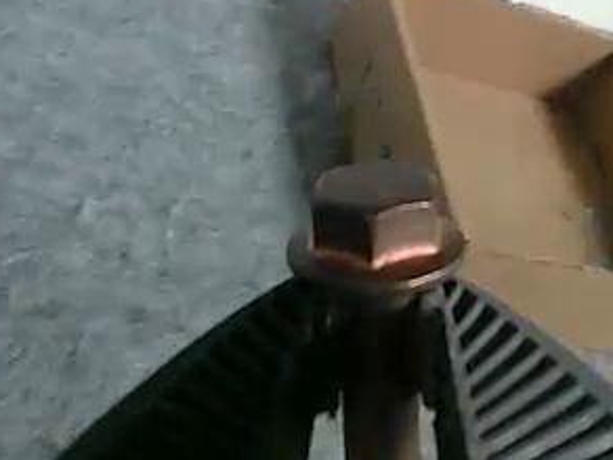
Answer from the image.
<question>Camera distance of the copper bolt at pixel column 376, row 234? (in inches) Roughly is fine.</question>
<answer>4 inches</answer>
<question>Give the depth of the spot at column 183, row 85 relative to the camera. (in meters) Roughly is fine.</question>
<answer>0.37 meters</answer>
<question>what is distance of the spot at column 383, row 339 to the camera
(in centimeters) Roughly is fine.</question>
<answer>11 centimeters</answer>
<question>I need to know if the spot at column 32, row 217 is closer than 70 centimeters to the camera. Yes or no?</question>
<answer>yes</answer>
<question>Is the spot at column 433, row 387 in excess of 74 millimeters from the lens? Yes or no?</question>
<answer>yes</answer>
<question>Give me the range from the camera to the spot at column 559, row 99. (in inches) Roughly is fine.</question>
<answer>19 inches</answer>
